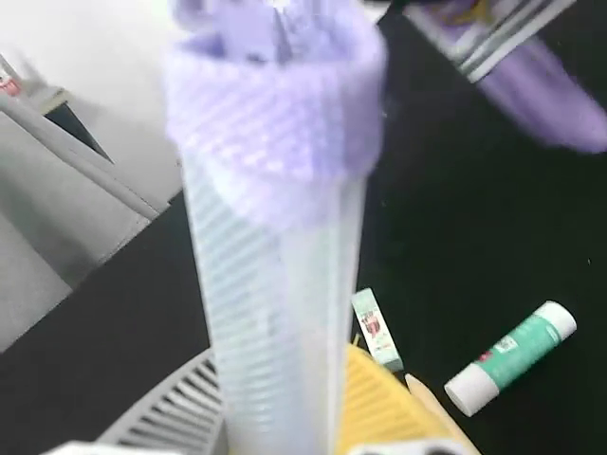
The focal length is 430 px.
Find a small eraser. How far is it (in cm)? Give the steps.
Position in the image: (376, 330)
Opposite edges: (364, 337), (387, 327)
Span in pixels = √((387 − 364)² + (337 − 327)²) = 25 px
True span ≈ 1.7 cm
Distance from the camera = focal length × true span / span in pixels = 430 × 1.7 / 25 = 29.2 cm
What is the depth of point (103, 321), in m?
0.431
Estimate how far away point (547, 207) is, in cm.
31.6
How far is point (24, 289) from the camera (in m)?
0.598
